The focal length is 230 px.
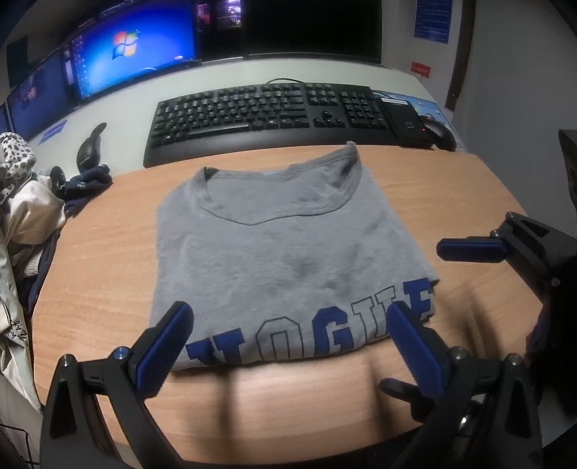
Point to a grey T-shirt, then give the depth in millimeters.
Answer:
(286, 251), 185 millimeters

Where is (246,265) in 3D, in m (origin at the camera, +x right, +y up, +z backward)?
(-0.032, -0.023, -0.171)

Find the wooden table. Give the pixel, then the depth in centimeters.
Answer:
(100,277), 19.6 centimeters

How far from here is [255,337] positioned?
0.135 m

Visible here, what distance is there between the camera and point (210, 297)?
15.2cm

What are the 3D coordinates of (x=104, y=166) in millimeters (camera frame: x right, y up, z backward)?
(-328, 123, -304)

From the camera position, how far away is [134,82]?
507 mm

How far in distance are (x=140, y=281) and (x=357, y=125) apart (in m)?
0.392

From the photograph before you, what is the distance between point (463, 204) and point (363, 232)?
0.667 feet

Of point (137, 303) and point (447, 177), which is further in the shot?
point (447, 177)

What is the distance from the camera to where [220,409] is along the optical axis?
0.129 m

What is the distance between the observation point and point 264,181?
0.810ft

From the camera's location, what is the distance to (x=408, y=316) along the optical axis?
0.089 metres

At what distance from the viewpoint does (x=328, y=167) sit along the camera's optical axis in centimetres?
25.0

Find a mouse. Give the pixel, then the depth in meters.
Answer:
(439, 135), 0.363 meters

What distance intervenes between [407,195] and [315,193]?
5.39 inches

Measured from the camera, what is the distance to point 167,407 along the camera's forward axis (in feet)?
0.413

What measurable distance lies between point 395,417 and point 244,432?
11.2 cm

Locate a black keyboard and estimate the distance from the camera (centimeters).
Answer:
[267,118], 35.5 centimeters

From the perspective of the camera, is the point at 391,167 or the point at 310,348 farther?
the point at 391,167

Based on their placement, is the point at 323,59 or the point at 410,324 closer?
the point at 410,324
